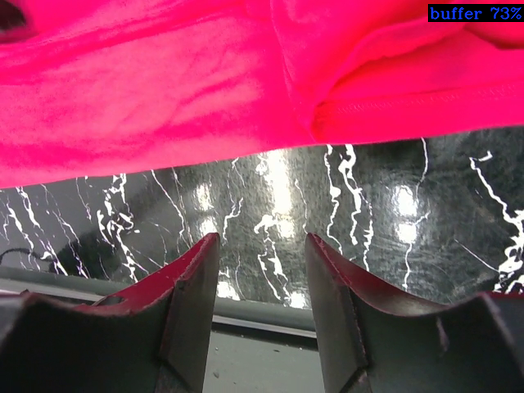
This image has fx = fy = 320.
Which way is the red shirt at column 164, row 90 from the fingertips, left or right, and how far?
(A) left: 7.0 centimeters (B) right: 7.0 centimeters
(A) left: 7.0 centimeters
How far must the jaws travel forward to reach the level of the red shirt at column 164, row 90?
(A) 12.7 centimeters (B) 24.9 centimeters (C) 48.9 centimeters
(A) 12.7 centimeters
